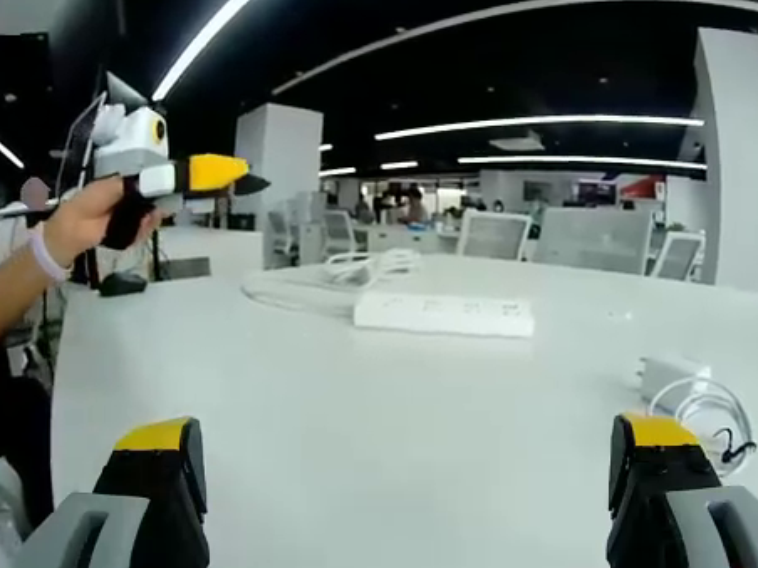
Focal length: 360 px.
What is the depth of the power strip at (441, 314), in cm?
41.9
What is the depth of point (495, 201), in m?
5.250
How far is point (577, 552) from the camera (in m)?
0.100
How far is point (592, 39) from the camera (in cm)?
244.2
